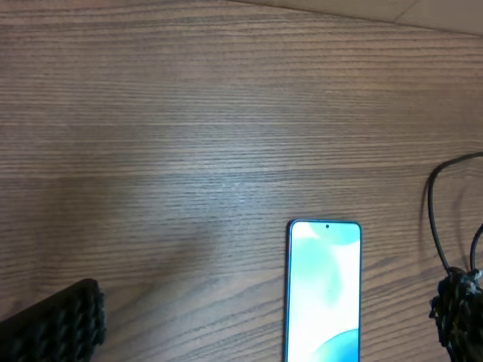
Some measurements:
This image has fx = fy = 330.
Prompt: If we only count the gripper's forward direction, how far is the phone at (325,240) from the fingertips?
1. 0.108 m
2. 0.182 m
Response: 2

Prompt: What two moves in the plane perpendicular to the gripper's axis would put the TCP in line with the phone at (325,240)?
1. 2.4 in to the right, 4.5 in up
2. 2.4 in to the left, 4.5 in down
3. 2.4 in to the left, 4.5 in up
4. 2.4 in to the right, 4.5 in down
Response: 4

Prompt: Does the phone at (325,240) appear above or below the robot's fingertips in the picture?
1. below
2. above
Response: 2

